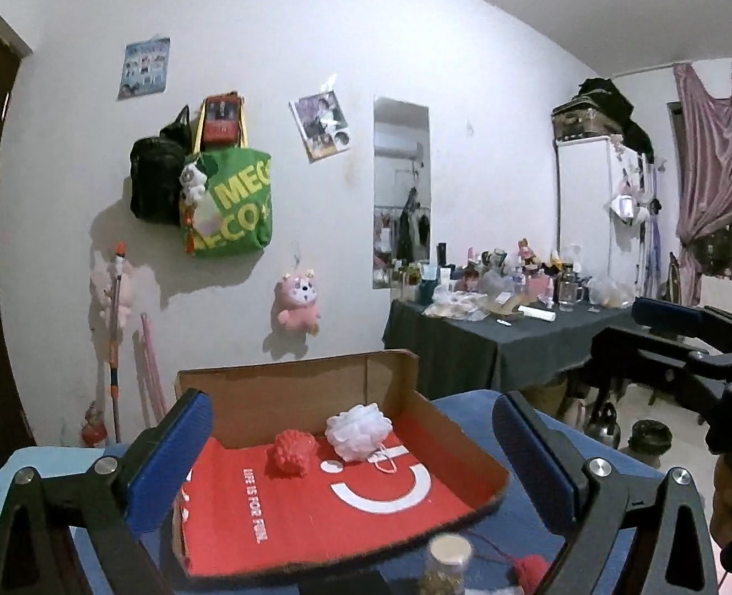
Tell me by how much point (477, 173) is farther from the camera than point (575, 440). Answer: 1148 millimeters.
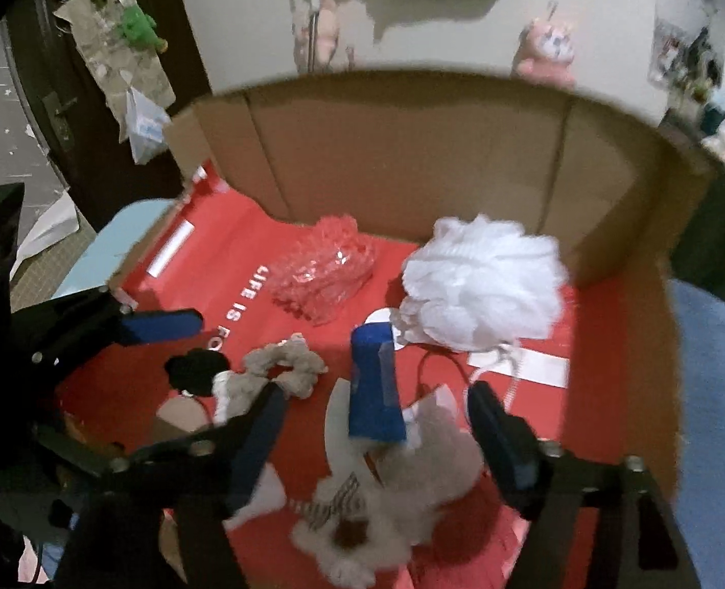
Tell me by how much point (333, 217) is farther from the camera than point (211, 454). Answer: 130 millimeters.
